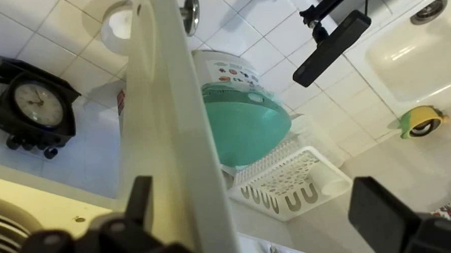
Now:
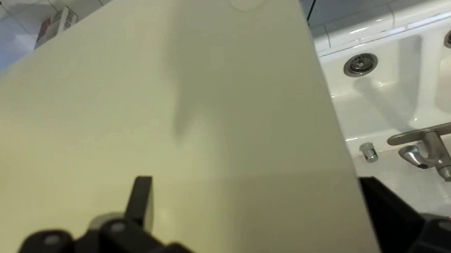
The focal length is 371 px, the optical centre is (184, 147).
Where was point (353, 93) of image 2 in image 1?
[430, 40]
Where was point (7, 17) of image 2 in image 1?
[87, 102]
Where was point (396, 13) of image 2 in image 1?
out of view
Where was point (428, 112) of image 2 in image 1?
out of view
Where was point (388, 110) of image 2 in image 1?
out of view
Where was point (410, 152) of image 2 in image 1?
out of view
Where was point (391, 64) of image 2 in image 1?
out of view
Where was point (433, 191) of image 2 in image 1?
out of view
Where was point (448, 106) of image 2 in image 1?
out of view
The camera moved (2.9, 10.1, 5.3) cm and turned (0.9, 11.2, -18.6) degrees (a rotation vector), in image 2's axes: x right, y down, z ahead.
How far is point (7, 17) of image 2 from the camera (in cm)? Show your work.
In image 1: (87, 102)
Lens distortion: small
Corrected for the turn = (87, 102) rotated by (-0.9, -11.2, 18.6) degrees = (26, 62)
Shift in y = 62 - 17 = 45 px
Pixels from centre = 62 - 147 = -85 px
Depth = (focal length * move down - pixels from centre * move ahead) / shift = (371 * 10.1 - (-85) * 5.3) / 45 = (3747.1 - (-450.5)) / 45 = 4197.6 / 45 = 93.3 cm
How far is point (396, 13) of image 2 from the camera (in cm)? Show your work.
In image 1: out of view, so can't triangulate
Estimated depth: about 93.8 cm
